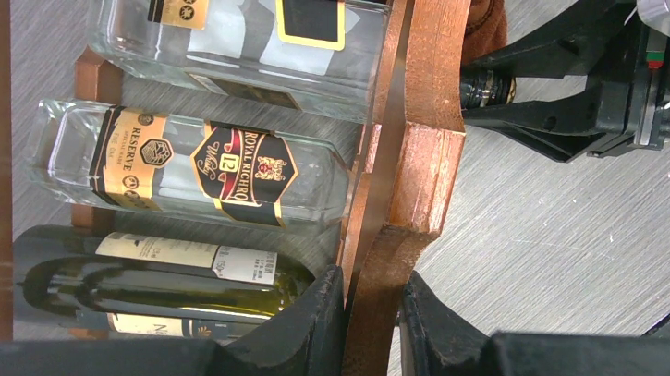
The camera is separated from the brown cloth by 29.0 cm.
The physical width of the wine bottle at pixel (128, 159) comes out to 7.1 cm.
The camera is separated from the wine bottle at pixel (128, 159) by 25.8 cm.
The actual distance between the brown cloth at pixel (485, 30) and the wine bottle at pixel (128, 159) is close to 26.3 cm.
